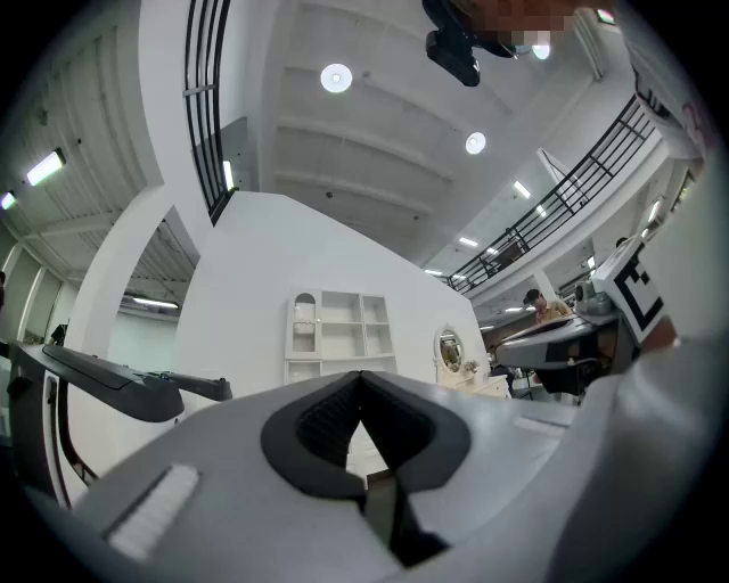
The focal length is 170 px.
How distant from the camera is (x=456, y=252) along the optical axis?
576.2cm

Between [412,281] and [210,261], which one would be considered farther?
[412,281]

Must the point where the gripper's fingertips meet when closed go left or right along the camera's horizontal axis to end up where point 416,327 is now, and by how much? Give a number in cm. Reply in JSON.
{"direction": "right", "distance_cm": 69.9}

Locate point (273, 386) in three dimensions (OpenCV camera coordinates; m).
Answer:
(-0.753, 0.846, 1.272)

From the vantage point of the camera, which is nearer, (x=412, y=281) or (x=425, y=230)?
(x=412, y=281)

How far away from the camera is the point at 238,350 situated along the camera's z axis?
50.97 inches

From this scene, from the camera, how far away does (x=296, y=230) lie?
215.2cm

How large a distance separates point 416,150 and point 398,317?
4.421 meters

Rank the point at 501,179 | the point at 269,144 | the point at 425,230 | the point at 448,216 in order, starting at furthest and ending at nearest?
the point at 425,230 > the point at 448,216 > the point at 501,179 > the point at 269,144

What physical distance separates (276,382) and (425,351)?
1.698 metres

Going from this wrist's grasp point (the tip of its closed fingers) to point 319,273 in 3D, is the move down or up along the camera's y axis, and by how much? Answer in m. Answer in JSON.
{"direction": "up", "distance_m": 0.227}

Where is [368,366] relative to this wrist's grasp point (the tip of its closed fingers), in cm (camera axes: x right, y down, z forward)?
(6.6, 74.1, 156.0)

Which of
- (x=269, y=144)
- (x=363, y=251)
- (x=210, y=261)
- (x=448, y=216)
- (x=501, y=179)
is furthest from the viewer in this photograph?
(x=448, y=216)

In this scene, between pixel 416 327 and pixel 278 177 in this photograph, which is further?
pixel 278 177

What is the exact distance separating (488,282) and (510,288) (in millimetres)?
652

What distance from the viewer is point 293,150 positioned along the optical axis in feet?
11.406

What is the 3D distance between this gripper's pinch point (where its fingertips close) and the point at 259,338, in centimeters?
165.4

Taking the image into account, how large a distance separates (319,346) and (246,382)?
729 mm

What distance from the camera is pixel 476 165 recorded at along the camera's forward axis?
3659 mm

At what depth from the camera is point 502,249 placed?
4.193 metres

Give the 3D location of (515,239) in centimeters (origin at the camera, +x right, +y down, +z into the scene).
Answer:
(433.5, -138.5, 377.9)

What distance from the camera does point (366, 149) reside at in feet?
12.065

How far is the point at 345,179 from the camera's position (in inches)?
171.43

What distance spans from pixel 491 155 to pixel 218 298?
6349 millimetres

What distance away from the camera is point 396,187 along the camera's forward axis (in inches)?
182.53

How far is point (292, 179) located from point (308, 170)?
528 mm

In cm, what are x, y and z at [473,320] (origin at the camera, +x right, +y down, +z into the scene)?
(193.9, 55.2, 264.4)
